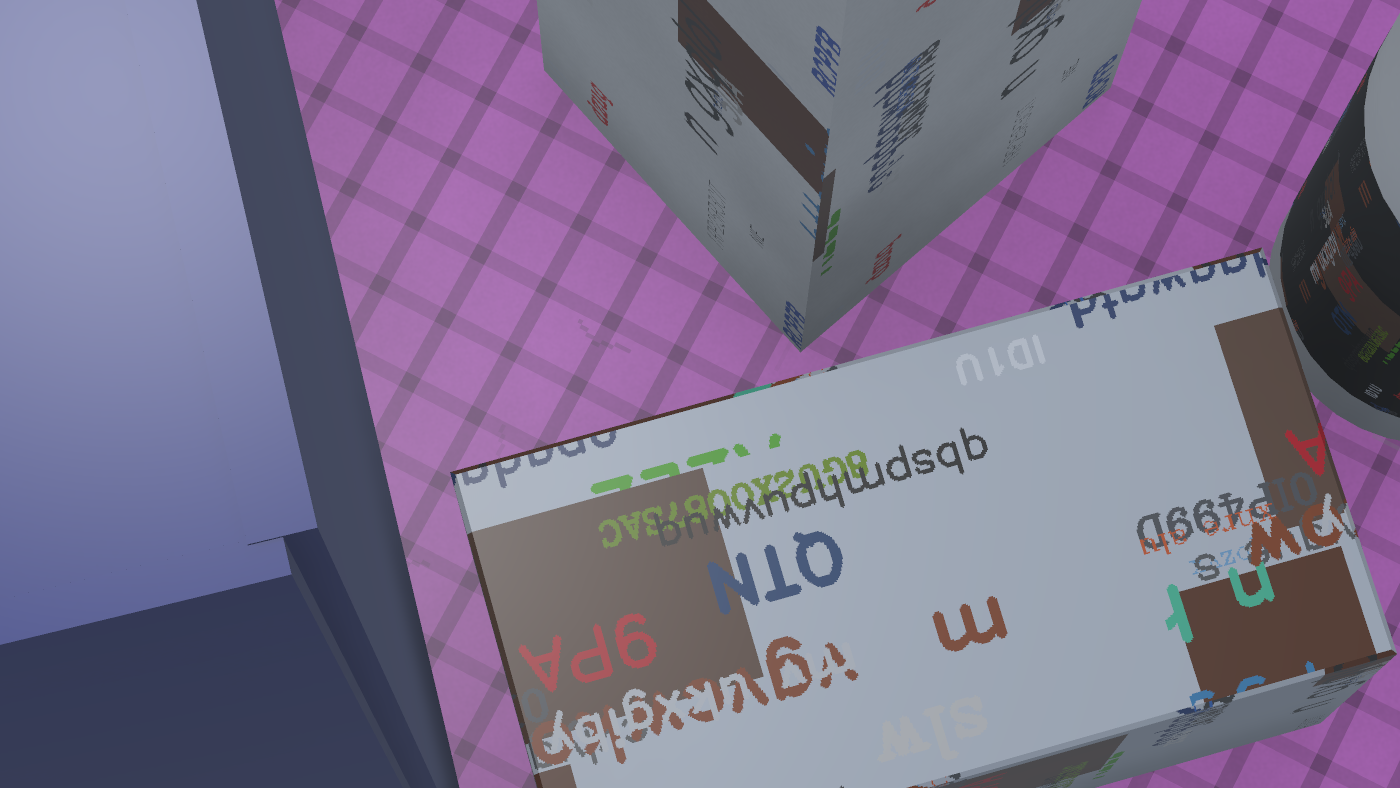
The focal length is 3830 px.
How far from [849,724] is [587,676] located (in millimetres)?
40

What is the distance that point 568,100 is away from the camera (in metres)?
0.674

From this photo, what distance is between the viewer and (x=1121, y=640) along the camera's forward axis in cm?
57.9

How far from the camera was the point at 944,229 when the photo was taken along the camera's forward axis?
66.8 centimetres

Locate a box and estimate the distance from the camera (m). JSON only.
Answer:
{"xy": [943, 560], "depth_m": 0.582}

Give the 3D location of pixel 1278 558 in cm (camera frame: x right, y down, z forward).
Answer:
(8.8, 2.5, 58.2)

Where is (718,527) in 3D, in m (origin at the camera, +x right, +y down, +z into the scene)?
(0.003, 0.020, 0.582)

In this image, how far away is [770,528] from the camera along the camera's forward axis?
1.911ft

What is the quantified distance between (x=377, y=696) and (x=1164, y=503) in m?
0.184

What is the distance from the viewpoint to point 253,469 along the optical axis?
0.344 meters

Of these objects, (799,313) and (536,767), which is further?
(799,313)

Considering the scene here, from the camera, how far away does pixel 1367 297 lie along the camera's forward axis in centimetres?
60.4

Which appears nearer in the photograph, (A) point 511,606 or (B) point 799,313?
(A) point 511,606

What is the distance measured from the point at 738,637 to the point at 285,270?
17.8 centimetres

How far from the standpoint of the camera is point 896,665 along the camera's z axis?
0.578 m

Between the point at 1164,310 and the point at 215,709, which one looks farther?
the point at 1164,310

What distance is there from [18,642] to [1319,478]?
0.947ft

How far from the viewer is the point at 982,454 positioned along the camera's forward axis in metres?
0.585
